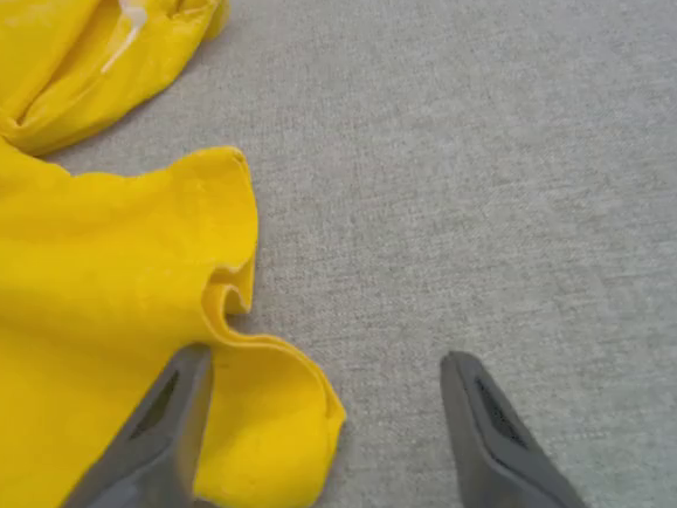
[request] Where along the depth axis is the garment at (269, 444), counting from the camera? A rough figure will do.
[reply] ~10cm.
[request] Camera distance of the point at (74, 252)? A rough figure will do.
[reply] ~15cm.
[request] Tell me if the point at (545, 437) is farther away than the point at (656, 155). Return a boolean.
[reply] False
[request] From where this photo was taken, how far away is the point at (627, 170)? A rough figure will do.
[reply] ~13cm.
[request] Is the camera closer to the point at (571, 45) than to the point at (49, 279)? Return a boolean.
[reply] False
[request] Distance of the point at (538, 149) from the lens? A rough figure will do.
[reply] ~14cm.
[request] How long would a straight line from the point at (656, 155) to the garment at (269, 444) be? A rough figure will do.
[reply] ~11cm.
